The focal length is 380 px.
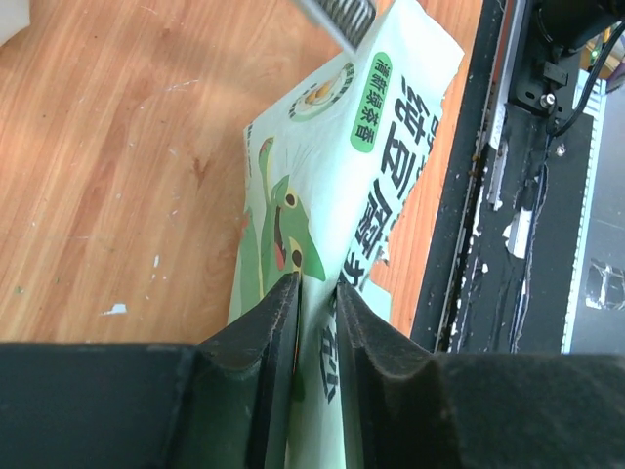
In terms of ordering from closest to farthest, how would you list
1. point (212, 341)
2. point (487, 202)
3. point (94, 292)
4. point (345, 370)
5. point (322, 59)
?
1. point (212, 341)
2. point (345, 370)
3. point (94, 292)
4. point (322, 59)
5. point (487, 202)

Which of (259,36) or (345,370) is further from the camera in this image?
(259,36)

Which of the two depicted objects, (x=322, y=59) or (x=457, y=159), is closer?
(x=322, y=59)

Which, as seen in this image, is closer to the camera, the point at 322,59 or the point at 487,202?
the point at 322,59

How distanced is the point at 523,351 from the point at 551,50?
0.299 metres

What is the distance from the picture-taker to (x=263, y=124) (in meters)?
0.207

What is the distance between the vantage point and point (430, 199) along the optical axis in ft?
1.113

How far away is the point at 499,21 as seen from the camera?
0.400 m

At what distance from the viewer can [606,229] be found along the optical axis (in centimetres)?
38.7

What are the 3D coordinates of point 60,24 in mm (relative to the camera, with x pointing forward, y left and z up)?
(275, 188, 155)

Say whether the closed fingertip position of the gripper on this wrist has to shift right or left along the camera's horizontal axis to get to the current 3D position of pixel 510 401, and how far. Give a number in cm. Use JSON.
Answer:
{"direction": "right", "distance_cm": 1.7}

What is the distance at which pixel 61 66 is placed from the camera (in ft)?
0.893

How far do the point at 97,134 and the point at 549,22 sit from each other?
0.423 meters

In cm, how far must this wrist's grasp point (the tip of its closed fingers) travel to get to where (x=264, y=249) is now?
4.9

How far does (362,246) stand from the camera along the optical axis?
0.160 m

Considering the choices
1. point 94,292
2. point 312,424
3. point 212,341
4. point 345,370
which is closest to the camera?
point 212,341

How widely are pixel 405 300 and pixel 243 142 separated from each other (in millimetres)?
186

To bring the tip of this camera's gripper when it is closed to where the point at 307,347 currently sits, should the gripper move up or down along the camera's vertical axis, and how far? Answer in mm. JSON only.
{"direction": "down", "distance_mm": 19}

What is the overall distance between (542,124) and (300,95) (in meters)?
0.306

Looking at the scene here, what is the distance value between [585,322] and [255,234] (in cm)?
34.6

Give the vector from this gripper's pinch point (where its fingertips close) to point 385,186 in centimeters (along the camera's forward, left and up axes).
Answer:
(1.5, -2.9, 4.1)

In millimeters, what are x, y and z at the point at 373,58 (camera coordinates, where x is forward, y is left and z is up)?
(168, -24, 79)

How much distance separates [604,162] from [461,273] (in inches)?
8.34

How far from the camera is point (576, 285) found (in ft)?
1.211

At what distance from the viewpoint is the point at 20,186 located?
258 mm

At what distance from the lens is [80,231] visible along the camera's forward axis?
0.265 metres

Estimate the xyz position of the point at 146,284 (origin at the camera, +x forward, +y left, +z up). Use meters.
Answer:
(0.273, 0.123, -0.034)
